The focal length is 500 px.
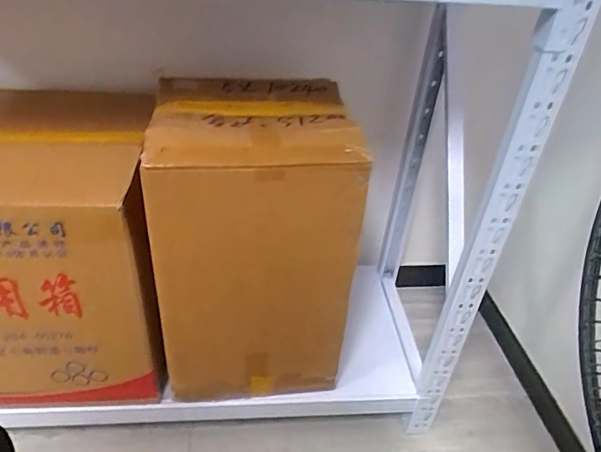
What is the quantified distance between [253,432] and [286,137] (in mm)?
660

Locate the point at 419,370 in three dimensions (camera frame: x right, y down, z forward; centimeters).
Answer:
(24.3, 29.5, 102.2)

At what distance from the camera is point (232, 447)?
0.999m

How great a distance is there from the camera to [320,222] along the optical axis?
0.718 meters

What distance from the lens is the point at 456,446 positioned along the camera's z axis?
105.8cm

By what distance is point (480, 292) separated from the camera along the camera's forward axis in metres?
0.822

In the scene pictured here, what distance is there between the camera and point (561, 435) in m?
1.080

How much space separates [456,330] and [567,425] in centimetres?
46.5

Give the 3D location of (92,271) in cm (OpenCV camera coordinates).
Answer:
(-30.5, 6.7, 72.9)

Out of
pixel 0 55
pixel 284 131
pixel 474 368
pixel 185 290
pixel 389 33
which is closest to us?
pixel 389 33

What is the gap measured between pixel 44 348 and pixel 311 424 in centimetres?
55.0

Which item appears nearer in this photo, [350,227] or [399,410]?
[350,227]

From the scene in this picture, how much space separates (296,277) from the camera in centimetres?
78.8

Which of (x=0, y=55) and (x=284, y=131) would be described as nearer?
(x=284, y=131)

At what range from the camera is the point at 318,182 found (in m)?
0.676

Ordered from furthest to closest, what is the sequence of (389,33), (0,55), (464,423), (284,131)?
(464,423)
(0,55)
(284,131)
(389,33)

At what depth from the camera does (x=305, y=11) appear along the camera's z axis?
0.569m

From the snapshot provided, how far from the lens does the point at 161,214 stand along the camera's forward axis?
0.684m

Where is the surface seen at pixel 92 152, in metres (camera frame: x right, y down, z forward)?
(-0.326, -0.115, 0.776)

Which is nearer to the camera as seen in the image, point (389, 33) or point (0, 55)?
point (389, 33)

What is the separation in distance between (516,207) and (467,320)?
0.783ft

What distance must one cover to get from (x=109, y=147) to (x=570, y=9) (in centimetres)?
65.4

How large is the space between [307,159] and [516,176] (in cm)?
28.6
